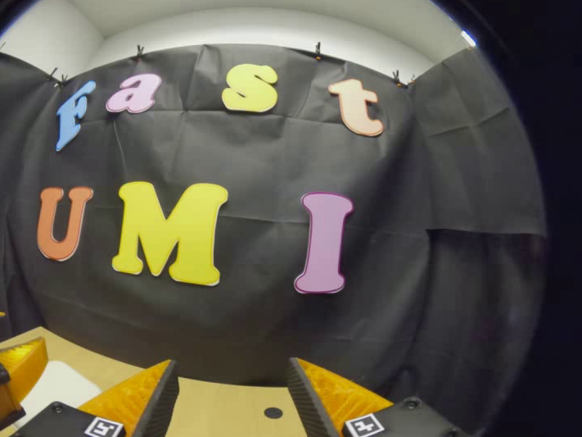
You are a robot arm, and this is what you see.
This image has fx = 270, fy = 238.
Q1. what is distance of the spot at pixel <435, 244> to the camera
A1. Approx. 85.2 centimetres.

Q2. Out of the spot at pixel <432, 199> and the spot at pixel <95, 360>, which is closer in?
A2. The spot at pixel <95, 360>.

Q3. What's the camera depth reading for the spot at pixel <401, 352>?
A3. Approx. 76.9 centimetres.

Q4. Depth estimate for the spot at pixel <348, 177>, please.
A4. Approx. 79.7 centimetres.

